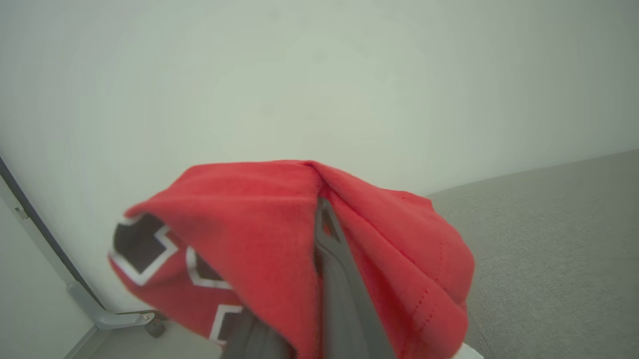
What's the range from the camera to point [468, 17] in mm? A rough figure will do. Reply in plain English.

The camera sees point [468, 17] at a depth of 420 mm.

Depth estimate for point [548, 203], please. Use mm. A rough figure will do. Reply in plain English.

Point [548, 203] lies at roughly 343 mm from the camera.

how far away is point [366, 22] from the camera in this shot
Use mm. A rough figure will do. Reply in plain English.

The depth at point [366, 22] is 437 mm.

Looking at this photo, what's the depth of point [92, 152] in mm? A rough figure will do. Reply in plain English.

Point [92, 152] has a depth from the camera of 590 mm.

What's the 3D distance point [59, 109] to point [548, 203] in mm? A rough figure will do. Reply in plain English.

The vector from point [59, 109] to point [548, 203] has a length of 984 mm.

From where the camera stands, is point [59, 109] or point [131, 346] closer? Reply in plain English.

Weighing point [59, 109] against point [131, 346] for camera distance, the nearer is point [59, 109].

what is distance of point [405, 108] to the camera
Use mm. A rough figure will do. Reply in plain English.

The depth of point [405, 108] is 497 mm.

